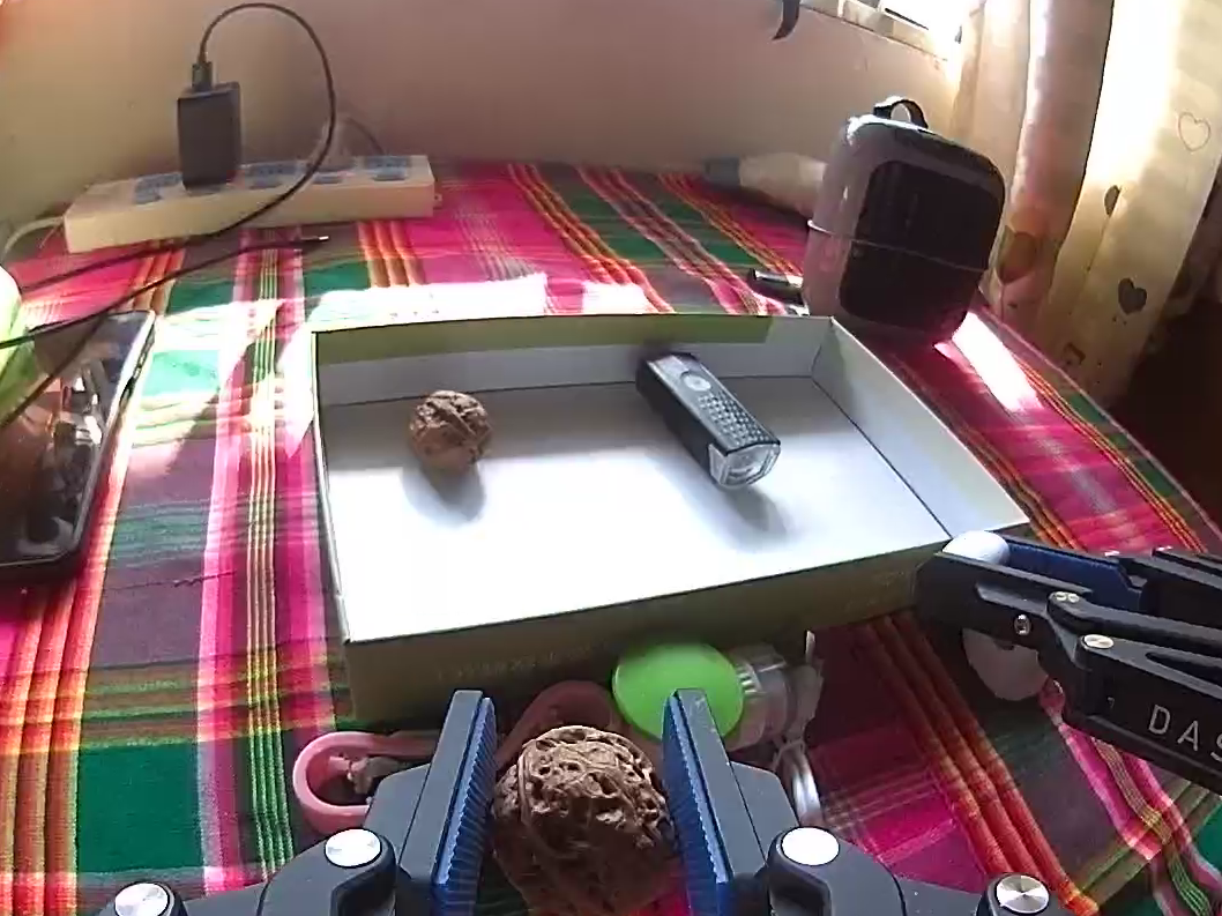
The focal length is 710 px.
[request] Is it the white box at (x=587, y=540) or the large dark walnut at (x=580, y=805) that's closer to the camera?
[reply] the large dark walnut
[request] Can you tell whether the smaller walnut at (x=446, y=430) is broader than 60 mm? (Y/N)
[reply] N
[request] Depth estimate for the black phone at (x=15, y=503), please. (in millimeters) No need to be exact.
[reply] 197 mm
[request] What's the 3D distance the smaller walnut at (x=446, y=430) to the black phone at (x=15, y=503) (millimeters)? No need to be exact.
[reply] 164 mm
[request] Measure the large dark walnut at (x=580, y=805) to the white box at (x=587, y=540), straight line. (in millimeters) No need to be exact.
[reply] 147 mm
